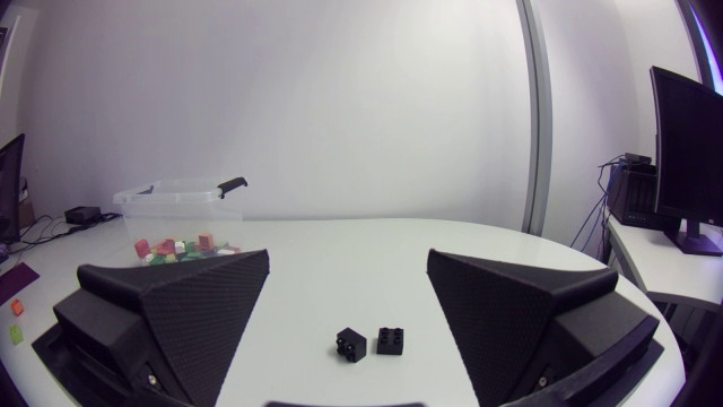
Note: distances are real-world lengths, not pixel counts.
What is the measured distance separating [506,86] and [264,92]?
0.837m

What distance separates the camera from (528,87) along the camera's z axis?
2.479 feet

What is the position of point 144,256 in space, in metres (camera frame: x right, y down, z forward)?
(-0.448, 0.142, 0.408)

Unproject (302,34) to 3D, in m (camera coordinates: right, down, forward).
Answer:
(-0.156, -0.494, 0.696)

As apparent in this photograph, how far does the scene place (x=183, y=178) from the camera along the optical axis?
2.538ft

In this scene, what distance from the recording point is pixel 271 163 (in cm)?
78.1

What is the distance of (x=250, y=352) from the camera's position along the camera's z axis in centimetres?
26.2

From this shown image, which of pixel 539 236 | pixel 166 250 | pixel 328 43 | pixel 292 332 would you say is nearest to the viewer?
pixel 292 332

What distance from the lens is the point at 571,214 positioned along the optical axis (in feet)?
2.785

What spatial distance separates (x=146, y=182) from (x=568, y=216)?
5.877 feet

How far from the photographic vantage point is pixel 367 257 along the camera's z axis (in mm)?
540

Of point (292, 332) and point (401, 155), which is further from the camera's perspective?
point (401, 155)

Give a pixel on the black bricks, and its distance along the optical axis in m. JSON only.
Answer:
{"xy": [390, 341], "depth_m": 0.267}

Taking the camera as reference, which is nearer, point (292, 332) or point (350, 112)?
point (292, 332)

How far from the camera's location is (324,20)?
2.261ft

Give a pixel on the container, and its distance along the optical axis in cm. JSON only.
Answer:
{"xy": [170, 209], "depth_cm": 37.3}

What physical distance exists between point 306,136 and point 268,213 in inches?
11.00

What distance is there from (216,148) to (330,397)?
0.786m

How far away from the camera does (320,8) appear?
67.8 cm
